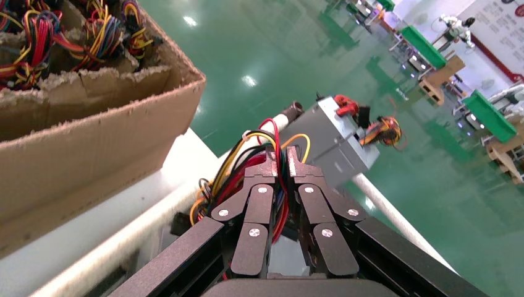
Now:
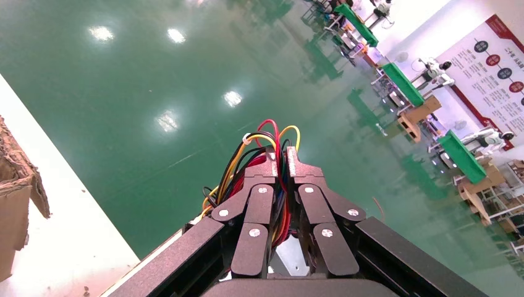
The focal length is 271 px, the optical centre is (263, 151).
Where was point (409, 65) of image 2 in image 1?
[429, 26]
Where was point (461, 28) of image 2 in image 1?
out of view
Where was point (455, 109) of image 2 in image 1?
[481, 67]
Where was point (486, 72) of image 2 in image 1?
[515, 25]
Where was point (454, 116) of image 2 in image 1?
[480, 76]
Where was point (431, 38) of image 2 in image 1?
out of view
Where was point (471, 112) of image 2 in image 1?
[500, 69]
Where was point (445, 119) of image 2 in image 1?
[471, 79]
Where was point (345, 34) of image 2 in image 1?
[359, 2]
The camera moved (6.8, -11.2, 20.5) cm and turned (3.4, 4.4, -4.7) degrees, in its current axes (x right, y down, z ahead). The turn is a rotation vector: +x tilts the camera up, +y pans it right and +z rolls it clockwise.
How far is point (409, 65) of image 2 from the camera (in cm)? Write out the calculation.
In image 1: (429, 26)
Lens distortion: small
With the camera's turn undone = (429, 26) rotated by (-3.4, -4.4, 4.7) degrees = (407, 62)
Disparity in y = 62 - 65 = -3 px, too small to triangulate
Depth: about 516.0 cm
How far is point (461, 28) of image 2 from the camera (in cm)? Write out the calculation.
In image 1: out of view, so can't triangulate
Depth: about 465.8 cm
